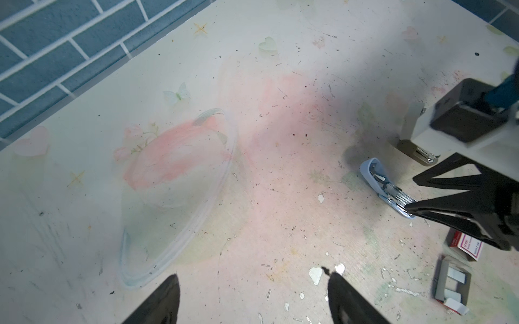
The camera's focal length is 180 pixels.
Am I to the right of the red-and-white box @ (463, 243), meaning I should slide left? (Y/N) N
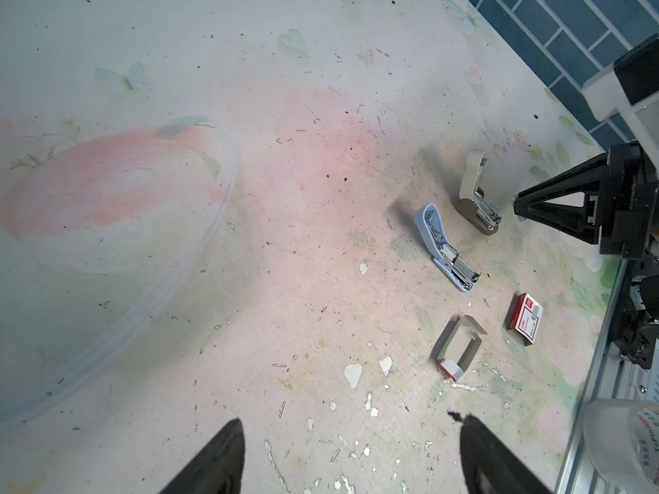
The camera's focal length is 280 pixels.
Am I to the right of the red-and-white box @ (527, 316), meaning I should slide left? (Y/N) N
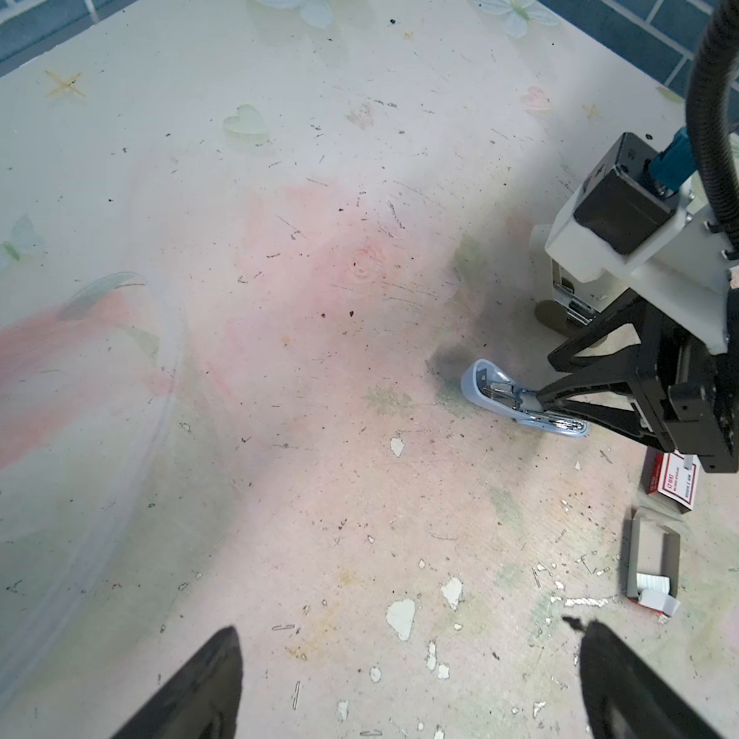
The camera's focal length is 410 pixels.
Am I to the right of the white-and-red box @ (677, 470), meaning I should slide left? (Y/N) N
